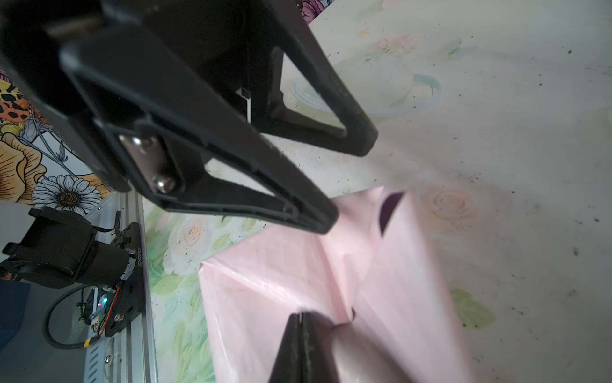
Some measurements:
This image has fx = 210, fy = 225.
1. How much distance lies between pixel (50, 189) and pixel (273, 182), point to point?
Options: 150.6 centimetres | 74.5 centimetres | 105.9 centimetres
74.5 centimetres
2. How much distance lies between pixel (215, 334) and pixel (455, 48), point to point?
Options: 21.3 centimetres | 43.6 centimetres | 10.4 centimetres
43.6 centimetres
3. How much distance lies between pixel (455, 149) and pixel (501, 76), point to point?
Options: 19.5 centimetres | 11.4 centimetres | 33.3 centimetres
11.4 centimetres
